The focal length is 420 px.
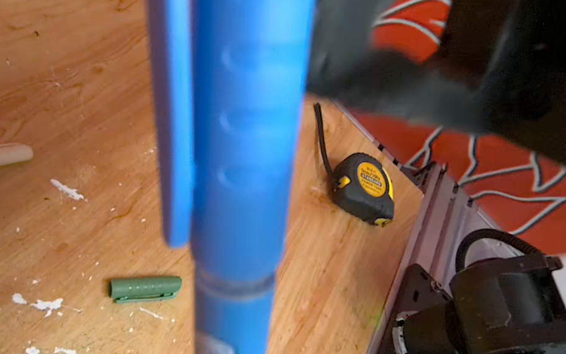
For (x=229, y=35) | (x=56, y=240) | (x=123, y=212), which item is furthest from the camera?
(x=123, y=212)

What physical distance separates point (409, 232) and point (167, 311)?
0.341 m

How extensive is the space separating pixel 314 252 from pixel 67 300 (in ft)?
0.817

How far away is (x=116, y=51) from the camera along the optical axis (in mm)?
424

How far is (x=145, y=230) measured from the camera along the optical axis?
0.340m

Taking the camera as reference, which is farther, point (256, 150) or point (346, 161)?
point (346, 161)

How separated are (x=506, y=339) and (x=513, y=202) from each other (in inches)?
14.98

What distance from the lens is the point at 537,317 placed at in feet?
1.131

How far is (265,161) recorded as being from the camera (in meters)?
0.048

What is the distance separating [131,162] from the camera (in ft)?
1.200

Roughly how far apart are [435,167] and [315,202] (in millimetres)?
277

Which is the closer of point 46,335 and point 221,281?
point 221,281

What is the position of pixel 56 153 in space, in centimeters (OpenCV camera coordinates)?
(-19.0, -1.9, 32.7)

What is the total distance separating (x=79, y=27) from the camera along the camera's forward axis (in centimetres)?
41.1

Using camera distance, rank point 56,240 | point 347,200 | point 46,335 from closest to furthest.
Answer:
point 46,335 < point 56,240 < point 347,200

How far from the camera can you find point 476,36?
0.364 feet

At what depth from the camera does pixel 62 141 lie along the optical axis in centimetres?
33.6

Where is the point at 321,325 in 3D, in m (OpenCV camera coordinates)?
(0.034, 0.132, 0.400)

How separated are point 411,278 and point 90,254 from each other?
14.08 inches

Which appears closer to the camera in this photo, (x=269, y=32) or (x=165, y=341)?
(x=269, y=32)

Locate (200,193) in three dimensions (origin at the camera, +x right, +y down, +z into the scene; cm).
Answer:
(-1.0, 0.2, 4.9)

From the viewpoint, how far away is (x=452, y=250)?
591mm

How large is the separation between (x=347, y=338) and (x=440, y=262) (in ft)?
0.685
